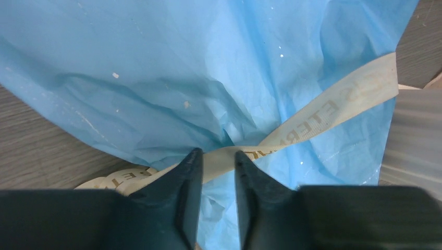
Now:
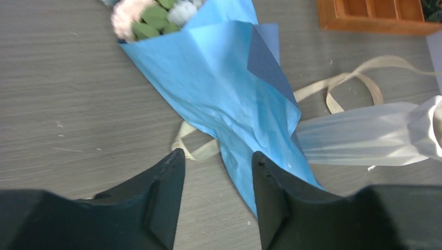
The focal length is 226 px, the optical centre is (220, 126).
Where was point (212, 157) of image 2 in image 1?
hidden
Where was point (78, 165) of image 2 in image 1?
out of view
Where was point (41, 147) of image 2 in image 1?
out of view
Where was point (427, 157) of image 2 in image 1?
out of view
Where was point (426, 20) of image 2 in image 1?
out of view
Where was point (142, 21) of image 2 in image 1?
out of view
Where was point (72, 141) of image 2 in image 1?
out of view
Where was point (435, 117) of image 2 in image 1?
out of view
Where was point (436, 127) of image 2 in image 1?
out of view
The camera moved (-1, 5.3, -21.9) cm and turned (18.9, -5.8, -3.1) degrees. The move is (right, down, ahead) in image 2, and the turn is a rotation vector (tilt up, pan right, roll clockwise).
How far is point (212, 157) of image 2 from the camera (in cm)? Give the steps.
Same point in image 1: hidden, so can't triangulate
Estimated depth ~ 38.9 cm
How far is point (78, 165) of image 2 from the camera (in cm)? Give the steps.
Same point in image 1: out of view, so can't triangulate
Estimated depth ~ 33.2 cm
